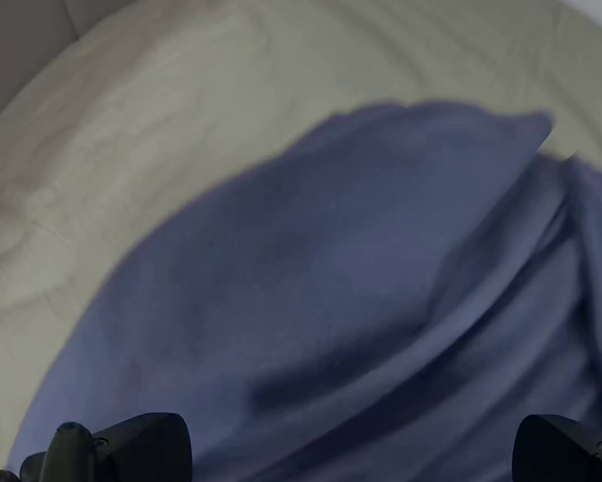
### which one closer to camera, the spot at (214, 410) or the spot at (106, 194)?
spot at (214, 410)

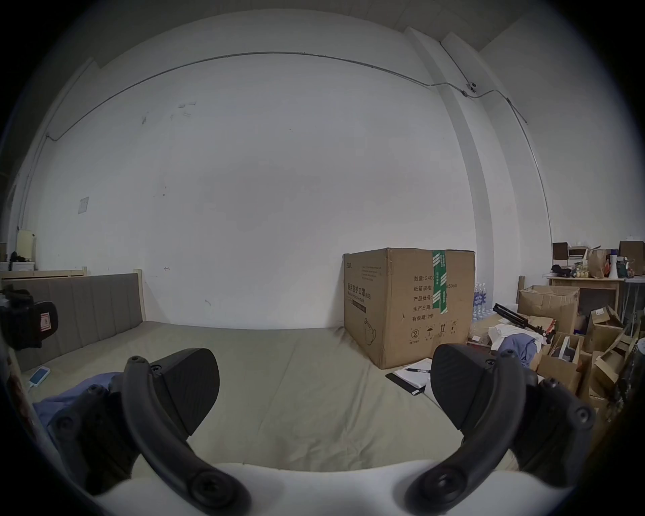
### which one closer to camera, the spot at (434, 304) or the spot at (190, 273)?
spot at (434, 304)

